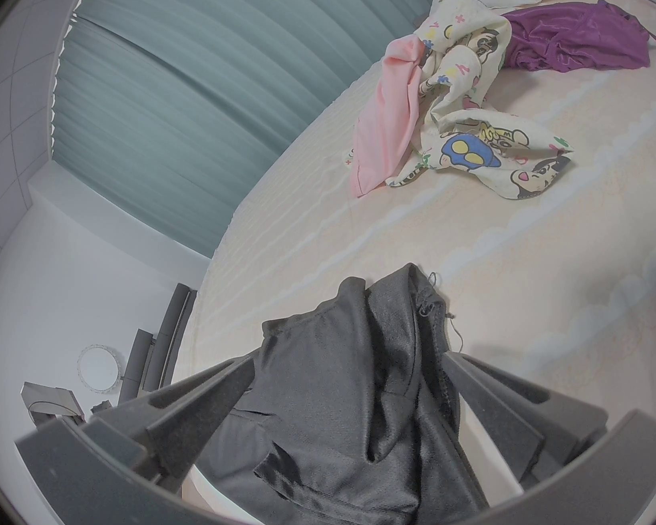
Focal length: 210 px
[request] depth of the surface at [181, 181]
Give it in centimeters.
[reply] 162.3
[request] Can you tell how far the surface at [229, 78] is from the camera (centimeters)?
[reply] 100.2
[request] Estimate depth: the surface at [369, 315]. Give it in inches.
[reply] 5.8
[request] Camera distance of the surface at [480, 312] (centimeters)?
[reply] 10.4
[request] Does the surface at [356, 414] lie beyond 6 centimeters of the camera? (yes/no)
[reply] yes
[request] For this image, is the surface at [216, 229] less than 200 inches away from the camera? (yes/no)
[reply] yes
